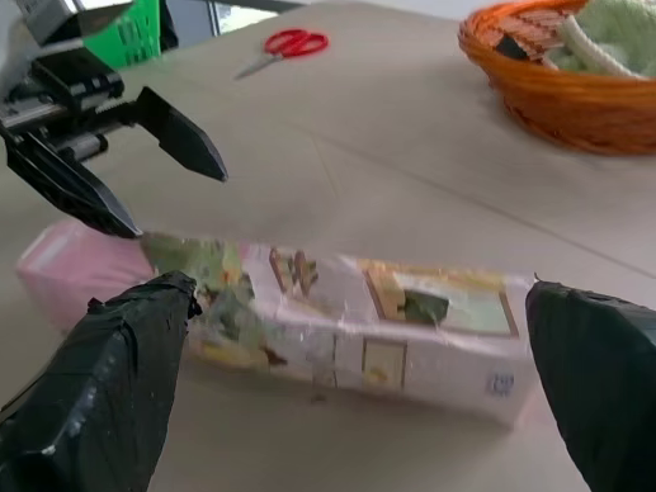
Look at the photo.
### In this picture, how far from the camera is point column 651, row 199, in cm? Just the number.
35.2

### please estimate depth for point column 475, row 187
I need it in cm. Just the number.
37.8

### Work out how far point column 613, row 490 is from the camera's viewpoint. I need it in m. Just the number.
0.073

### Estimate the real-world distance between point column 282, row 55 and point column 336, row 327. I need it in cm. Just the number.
48.9

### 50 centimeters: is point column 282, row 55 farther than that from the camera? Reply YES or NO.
YES

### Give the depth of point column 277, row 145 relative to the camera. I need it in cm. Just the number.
44.5

